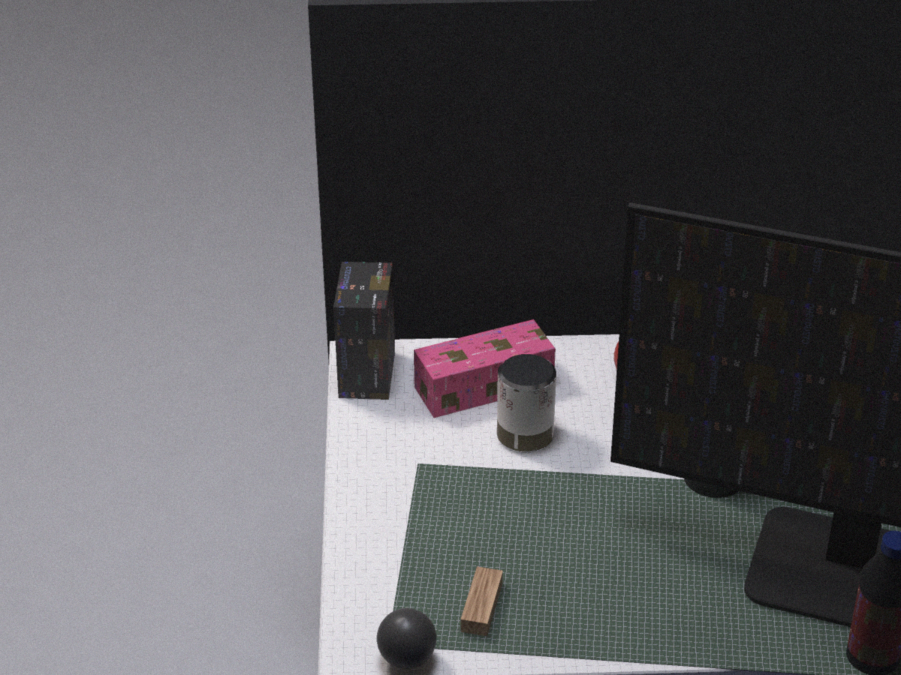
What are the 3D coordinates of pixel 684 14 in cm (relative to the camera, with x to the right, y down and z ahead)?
(30.5, -42.1, 226.2)

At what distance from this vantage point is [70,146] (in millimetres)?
4591

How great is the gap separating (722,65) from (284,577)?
146.2 centimetres

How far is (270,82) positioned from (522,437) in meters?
2.849

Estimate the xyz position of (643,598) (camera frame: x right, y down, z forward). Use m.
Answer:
(0.225, 0.304, 2.021)

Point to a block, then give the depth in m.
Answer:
(481, 601), 1.990 m

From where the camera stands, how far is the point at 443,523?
83.58 inches

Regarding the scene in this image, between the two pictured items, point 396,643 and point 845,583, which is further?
point 845,583

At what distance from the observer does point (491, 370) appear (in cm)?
227.6

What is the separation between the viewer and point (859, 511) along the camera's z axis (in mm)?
1984

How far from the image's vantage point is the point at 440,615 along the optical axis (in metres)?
2.000

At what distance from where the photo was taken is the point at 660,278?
1891 millimetres

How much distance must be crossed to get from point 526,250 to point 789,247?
2.327ft

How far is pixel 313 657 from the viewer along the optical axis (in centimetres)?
314.7

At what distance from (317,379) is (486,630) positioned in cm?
187.3

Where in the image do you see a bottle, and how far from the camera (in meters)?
(878, 612), 1.868 meters

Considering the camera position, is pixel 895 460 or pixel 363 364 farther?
pixel 363 364

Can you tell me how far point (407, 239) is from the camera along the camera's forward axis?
245.9 cm

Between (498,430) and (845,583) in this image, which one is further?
(498,430)
